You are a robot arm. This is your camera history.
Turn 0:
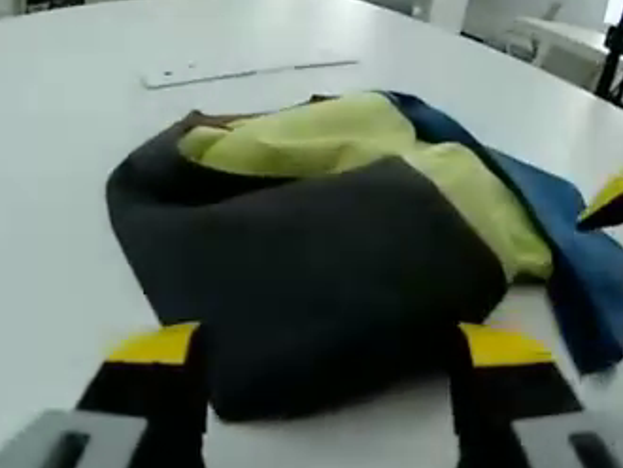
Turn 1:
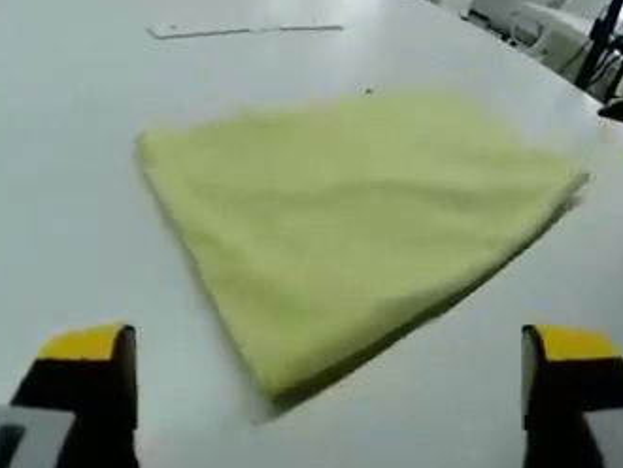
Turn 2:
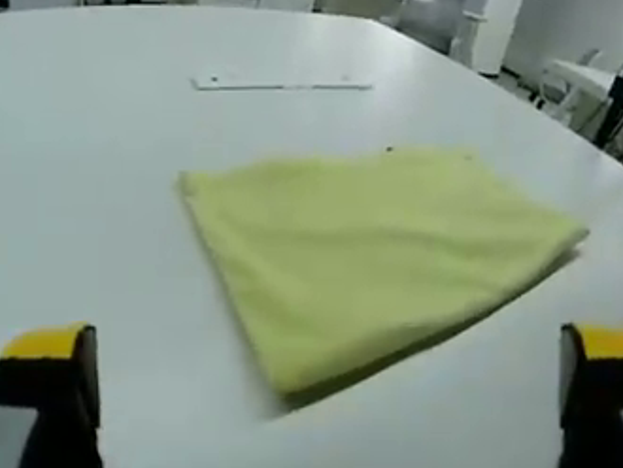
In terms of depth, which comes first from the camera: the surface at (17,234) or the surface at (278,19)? The surface at (17,234)
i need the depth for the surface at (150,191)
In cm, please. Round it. Approximately 33 centimeters
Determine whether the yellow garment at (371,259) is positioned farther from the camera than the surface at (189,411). Yes
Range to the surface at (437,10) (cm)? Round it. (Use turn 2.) Approximately 252 centimeters
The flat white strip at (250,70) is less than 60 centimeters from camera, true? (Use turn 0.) Yes
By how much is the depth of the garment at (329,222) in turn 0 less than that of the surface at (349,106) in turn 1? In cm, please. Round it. 21 centimeters
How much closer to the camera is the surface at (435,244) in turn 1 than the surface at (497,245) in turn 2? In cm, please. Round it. 8 centimeters
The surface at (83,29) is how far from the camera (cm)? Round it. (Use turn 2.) Approximately 65 centimeters
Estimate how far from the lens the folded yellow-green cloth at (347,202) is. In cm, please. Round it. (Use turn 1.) Approximately 28 centimeters
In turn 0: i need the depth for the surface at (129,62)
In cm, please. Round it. Approximately 42 centimeters
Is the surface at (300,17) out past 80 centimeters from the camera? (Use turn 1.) No
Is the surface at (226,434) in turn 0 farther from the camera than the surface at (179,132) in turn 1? No
